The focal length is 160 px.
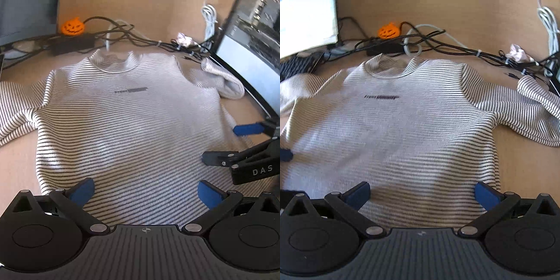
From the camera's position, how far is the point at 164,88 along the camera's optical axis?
273 mm

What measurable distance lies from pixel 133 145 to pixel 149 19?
0.397 m

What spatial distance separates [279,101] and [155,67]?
1.047 ft

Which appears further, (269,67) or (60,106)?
(269,67)

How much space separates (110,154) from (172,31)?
45.5 cm

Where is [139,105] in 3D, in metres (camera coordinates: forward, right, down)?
(0.238, -0.001, -0.051)

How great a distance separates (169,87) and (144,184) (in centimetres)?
18.9

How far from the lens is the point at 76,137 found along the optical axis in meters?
0.174

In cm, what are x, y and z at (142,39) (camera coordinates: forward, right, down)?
(38.2, 0.4, -27.8)

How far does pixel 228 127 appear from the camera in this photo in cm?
24.9

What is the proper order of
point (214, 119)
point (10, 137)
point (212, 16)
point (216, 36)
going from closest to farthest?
1. point (10, 137)
2. point (214, 119)
3. point (212, 16)
4. point (216, 36)

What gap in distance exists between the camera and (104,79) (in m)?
0.252

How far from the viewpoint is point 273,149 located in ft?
0.386

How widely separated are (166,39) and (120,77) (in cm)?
29.4

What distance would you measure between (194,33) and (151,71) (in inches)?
12.66

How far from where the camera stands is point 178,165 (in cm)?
18.9

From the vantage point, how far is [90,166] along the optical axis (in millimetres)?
161

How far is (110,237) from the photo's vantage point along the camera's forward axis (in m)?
0.054

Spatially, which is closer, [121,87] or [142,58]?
[121,87]

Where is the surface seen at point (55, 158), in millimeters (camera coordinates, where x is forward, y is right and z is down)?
(145, -84, 18)

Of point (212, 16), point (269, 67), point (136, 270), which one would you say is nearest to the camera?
point (136, 270)

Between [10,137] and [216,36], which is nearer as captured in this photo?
[10,137]

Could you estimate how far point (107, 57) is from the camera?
0.271 meters
